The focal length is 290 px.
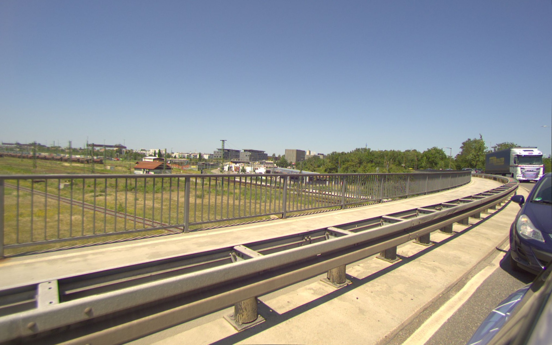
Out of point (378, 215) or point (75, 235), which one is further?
point (75, 235)

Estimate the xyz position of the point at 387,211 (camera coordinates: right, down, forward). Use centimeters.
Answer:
(320, 114, 792)

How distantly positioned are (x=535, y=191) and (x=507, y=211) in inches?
225

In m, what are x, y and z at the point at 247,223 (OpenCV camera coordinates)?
(-3.62, 7.72, 42.11)

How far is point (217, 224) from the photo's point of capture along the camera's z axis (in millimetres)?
40630

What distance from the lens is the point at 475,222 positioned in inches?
277

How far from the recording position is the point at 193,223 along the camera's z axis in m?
40.8

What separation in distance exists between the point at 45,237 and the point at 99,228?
557 cm

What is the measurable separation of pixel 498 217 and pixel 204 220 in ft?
128

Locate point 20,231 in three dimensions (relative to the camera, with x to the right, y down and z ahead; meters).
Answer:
(-29.64, 7.03, 33.57)

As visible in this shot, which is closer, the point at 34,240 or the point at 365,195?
the point at 365,195

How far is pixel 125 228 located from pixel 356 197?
116ft

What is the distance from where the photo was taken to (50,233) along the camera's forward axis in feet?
108

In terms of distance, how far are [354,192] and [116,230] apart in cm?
3519

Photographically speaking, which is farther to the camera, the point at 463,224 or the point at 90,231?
the point at 90,231

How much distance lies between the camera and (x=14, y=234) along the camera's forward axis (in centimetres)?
3236

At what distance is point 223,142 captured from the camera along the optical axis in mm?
76172

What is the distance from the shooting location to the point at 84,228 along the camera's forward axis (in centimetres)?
3568

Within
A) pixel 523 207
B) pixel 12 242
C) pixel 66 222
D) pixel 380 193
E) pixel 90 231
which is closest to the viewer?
pixel 523 207

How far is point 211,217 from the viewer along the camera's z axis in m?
45.0

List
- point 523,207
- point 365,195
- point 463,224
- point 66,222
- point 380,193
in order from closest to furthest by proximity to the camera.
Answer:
point 523,207 → point 463,224 → point 365,195 → point 380,193 → point 66,222

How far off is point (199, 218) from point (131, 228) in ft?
32.9

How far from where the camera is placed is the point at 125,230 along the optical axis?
35402 mm
